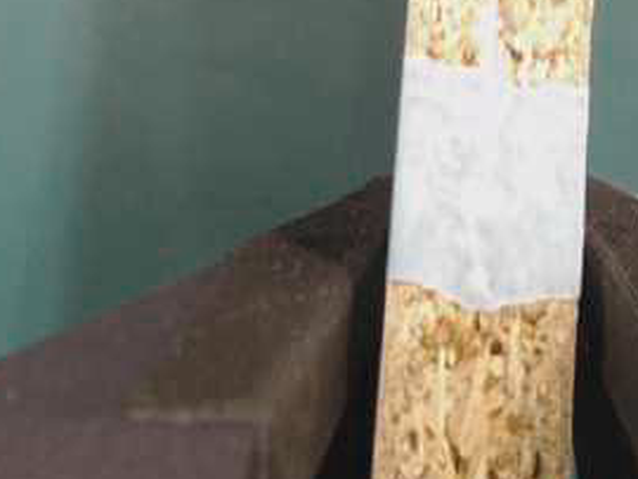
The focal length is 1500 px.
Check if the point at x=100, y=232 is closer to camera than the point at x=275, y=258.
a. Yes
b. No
b. No

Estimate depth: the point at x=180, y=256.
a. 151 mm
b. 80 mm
a. 151 mm

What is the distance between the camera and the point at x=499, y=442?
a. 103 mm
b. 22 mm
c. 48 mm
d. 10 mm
a. 103 mm

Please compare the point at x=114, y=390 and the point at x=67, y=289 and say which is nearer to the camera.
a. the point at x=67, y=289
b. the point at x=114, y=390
b. the point at x=114, y=390

